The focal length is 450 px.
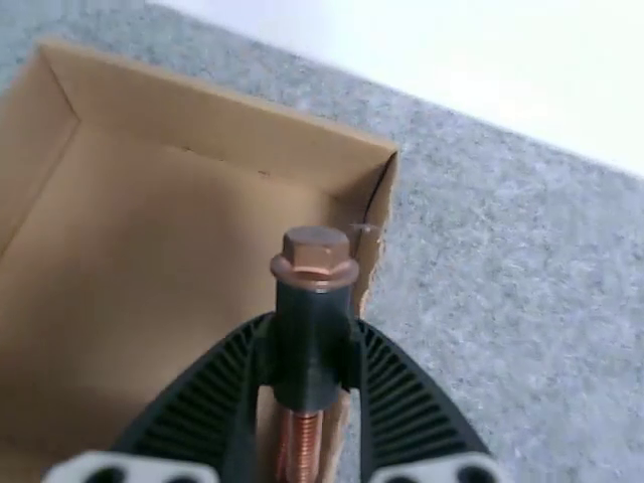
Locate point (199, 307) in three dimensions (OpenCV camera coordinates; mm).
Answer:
(-62, 30, 210)

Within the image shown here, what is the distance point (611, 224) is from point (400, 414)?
22.8cm

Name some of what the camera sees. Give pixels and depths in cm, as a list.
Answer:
- cardboard box (152, 262): 21.6 cm
- black sleeve (310, 307): 11.2 cm

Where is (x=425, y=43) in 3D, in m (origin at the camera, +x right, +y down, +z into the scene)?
(0.050, -0.108, 0.248)

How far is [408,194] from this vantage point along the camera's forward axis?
0.249m

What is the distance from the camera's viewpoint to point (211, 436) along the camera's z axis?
0.083m

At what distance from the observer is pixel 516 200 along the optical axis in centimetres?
25.8

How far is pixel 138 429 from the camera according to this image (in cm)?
8.0

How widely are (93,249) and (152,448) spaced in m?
0.163

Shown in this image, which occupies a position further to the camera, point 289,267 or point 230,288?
point 230,288

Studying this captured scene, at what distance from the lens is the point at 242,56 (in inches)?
10.66

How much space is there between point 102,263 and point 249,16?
162mm

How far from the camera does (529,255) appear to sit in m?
0.245

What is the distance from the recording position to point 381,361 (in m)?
0.109

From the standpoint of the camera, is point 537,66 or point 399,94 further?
point 399,94

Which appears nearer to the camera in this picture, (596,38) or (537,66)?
(596,38)

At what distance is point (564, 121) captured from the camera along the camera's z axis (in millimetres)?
267

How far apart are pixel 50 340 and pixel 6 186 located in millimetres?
67
